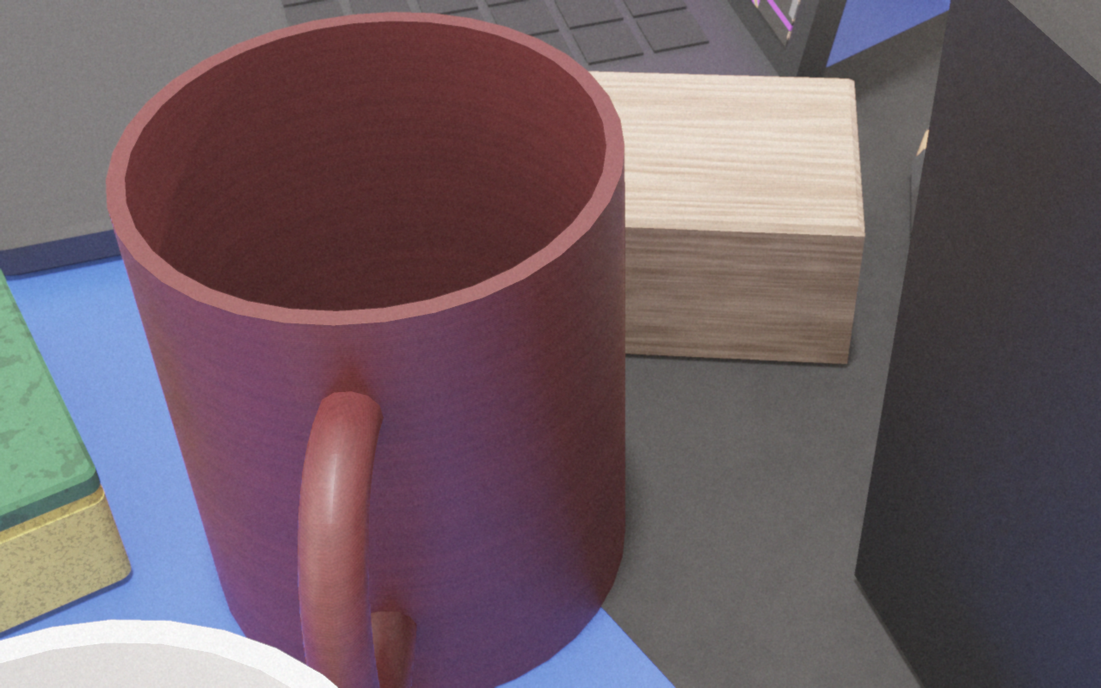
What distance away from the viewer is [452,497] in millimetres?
247

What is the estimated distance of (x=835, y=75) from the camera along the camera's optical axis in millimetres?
430

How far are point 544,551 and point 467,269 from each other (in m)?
0.07

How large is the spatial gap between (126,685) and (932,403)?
138 mm

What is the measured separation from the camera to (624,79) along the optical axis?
1.183 feet

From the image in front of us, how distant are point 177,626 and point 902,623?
15.9cm

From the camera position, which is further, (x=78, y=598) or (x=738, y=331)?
(x=738, y=331)

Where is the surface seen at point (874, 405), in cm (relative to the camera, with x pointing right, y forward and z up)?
(7.2, 33.6, -1.4)

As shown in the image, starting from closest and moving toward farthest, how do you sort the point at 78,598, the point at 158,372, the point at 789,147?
the point at 158,372 → the point at 78,598 → the point at 789,147

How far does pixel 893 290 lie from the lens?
36.4 centimetres

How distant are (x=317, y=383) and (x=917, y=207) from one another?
0.315ft

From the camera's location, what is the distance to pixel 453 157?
0.30 meters

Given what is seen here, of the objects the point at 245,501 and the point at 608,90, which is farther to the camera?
the point at 608,90

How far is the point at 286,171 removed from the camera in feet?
0.96

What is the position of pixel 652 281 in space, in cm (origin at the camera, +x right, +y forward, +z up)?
(2.2, 33.3, 1.4)

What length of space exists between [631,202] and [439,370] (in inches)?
4.36

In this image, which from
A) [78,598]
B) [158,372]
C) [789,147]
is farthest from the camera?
[789,147]

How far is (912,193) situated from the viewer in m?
0.38

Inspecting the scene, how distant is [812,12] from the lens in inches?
15.34

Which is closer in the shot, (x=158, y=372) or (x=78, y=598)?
(x=158, y=372)

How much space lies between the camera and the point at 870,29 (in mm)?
447

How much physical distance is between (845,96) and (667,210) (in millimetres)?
59

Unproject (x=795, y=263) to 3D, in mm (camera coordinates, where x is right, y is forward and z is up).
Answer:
(52, 325, 17)
